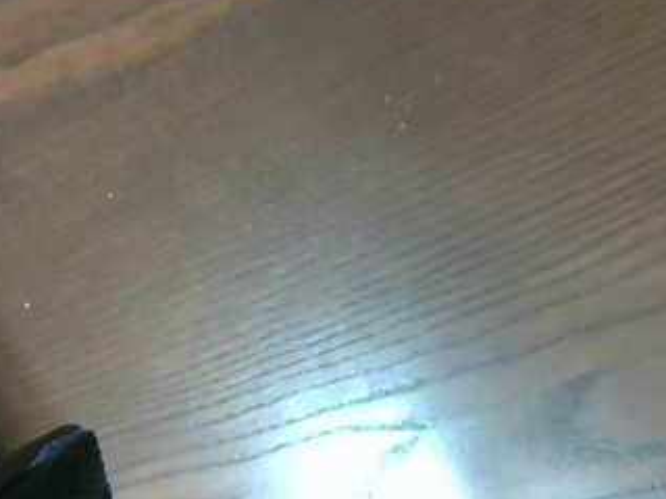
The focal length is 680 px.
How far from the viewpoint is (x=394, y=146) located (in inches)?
10.23

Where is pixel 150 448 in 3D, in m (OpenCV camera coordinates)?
(-0.078, 0.086, 0.299)

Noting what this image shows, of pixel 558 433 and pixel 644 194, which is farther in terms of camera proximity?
pixel 558 433

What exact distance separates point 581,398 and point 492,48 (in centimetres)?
14.3

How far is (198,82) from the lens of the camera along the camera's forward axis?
0.266 meters

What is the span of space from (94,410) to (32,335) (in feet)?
0.136

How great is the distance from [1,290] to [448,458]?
20.2 cm

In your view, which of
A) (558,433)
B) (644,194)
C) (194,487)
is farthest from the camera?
(194,487)

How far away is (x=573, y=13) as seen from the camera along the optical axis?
0.241 meters

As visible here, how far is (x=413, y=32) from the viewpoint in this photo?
25.1 centimetres

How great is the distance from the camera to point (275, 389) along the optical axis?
285 millimetres

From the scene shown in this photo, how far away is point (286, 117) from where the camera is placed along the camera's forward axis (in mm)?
264

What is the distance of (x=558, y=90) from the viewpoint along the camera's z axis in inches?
9.72

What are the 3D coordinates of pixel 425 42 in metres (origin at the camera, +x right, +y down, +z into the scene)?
(0.035, -0.078, 0.251)

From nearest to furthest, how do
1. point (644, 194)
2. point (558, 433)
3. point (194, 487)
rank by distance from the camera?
point (644, 194) < point (558, 433) < point (194, 487)

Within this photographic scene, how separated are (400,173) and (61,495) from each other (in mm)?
193

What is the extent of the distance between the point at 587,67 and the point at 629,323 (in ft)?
0.330

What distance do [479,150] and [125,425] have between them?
189 millimetres

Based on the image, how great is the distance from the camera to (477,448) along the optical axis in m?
0.278

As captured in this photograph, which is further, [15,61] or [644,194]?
[15,61]

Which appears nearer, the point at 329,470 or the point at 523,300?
the point at 523,300

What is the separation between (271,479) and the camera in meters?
0.293

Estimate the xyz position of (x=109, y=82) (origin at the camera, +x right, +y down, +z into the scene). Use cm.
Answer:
(-8.8, -6.6, 27.1)
